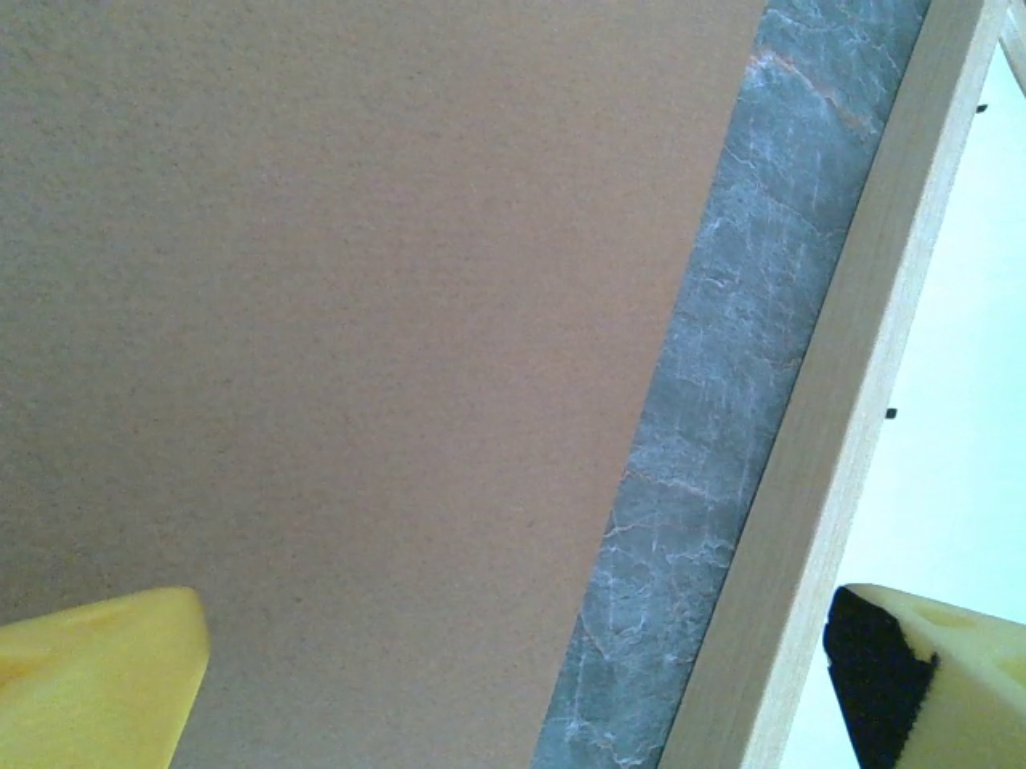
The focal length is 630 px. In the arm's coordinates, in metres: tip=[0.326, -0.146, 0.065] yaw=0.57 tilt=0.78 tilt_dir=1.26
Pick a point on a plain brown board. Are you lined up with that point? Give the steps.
Plain brown board: pixel (343, 260)
Going straight down, the gripper lands at: (372, 553)
Error right in the image ≈ -0.006 m
Error up in the image ≈ 0.062 m
Image right, in the arm's axes = (cos(yaw), sin(yaw)) = (cos(0.57), sin(0.57)) = (0.842, 0.540)
Image up, in the arm's axes = (-sin(yaw), cos(yaw)) = (-0.540, 0.842)
Move = error right × image right + error up × image up = -0.006 × (0.842, 0.540) + 0.062 × (-0.540, 0.842) = (-0.039, 0.049) m
Target = tip + move = (0.326, -0.146) + (-0.039, 0.049) = (0.287, -0.097) m
Length of the move = √((-0.039)² + 0.049²) = 0.063 m
Lined up (within 0.02 m)? 0.063 ≥ 0.02, so no
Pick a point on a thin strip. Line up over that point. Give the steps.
Thin strip: pixel (754, 660)
Going straight down, the gripper lands at: (372, 553)
Error right in the image ≈ 0.117 m
Error up in the image ≈ -0.050 m
Image right, in the arm's axes = (cos(yaw), sin(yaw)) = (cos(0.57), sin(0.57)) = (0.842, 0.540)
Image up, in the arm's axes = (-sin(yaw), cos(yaw)) = (-0.540, 0.842)
Move = error right × image right + error up × image up = 0.117 × (0.842, 0.540) + (-0.050) × (-0.540, 0.842) = (0.126, 0.021) m
Target = tip + move = (0.326, -0.146) + (0.126, 0.021) = (0.452, -0.125) m
Length of the move = √(0.126² + 0.021²) = 0.128 m
Lined up to begin with (within 0.02 m)? 0.128 ≥ 0.02, so no
